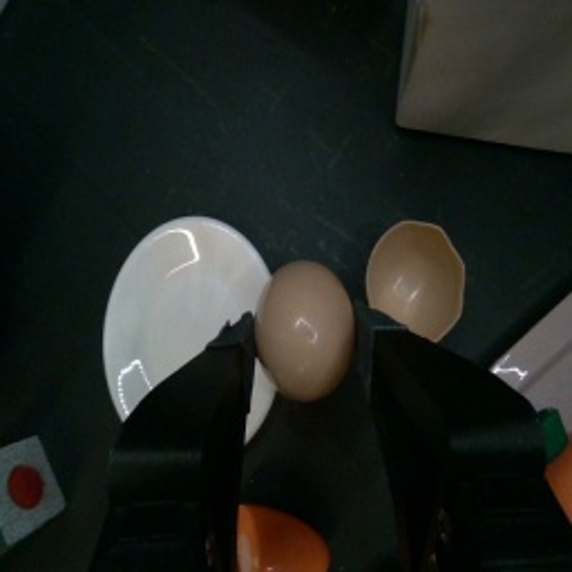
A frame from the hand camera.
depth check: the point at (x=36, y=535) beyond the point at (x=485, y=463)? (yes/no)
yes
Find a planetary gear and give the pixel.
I can't see the planetary gear here.
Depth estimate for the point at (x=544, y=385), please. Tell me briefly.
Measured from the camera, the point at (x=544, y=385) is 6.4 inches away.
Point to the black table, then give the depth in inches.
(x=135, y=112), 8.6 inches
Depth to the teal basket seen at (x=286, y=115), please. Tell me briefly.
I don't see any teal basket in this image.
